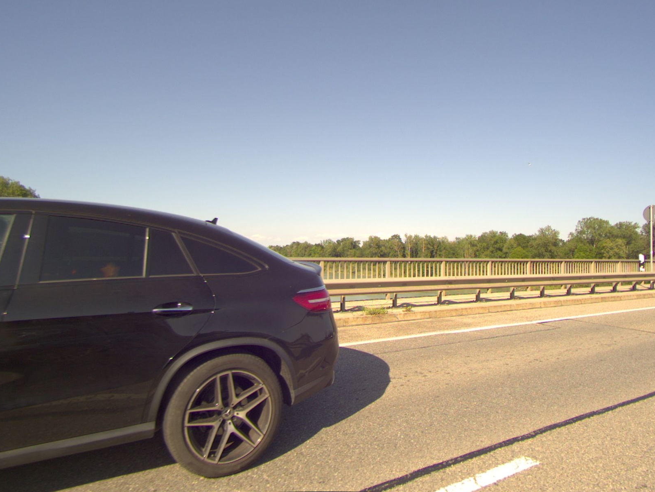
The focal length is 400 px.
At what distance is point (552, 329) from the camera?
729 cm

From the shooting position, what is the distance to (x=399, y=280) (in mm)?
8446

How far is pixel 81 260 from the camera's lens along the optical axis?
2.40 m

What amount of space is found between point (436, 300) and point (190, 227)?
300 inches

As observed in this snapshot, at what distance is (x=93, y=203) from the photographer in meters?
2.65

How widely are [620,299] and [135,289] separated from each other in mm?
13430

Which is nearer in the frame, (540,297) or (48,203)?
(48,203)

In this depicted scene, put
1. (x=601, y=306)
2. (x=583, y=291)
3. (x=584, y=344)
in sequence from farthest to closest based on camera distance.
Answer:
1. (x=583, y=291)
2. (x=601, y=306)
3. (x=584, y=344)

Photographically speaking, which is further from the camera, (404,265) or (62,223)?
(404,265)

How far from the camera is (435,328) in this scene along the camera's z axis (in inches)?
282

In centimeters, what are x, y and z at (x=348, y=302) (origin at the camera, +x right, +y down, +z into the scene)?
(17, 45, 332)

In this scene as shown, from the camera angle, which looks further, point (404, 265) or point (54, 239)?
point (404, 265)

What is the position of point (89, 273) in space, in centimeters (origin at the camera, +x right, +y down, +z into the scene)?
(-138, 15, 233)

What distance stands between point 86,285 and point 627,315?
10.5 m

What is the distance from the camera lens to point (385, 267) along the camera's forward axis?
32.7ft

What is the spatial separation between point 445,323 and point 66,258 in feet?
21.5

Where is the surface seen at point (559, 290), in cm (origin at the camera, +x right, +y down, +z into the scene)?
(695, 129, 1206)

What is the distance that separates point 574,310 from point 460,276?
9.49 ft

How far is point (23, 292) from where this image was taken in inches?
84.8

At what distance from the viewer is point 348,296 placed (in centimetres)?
326

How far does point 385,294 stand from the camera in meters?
9.98

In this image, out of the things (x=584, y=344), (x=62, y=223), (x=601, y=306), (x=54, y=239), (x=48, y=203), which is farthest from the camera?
(x=601, y=306)

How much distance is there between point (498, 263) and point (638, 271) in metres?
5.73
